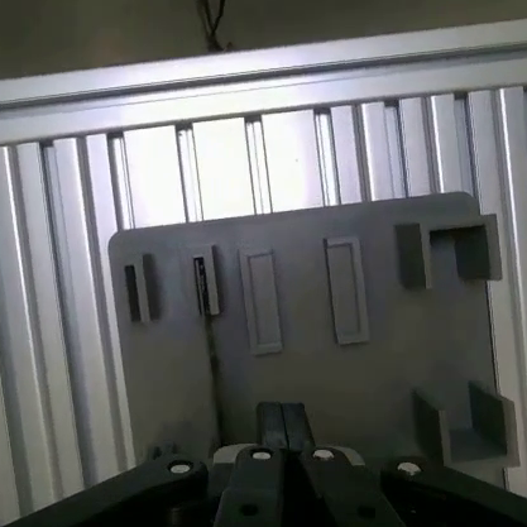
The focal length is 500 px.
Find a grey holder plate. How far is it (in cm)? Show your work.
Pixel: (349, 310)
Opposite edges: (124, 363), (490, 329)
Apparent span = sqrt((490 - 124)^2 + (363 - 329)^2) = 368 px
Real span: about 20.8 cm
Depth = focal length * real span / apparent span = 500 * 20.8 / 368 = 28.3 cm
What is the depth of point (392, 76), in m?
0.283
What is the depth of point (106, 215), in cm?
28.5
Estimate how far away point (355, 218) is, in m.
0.277
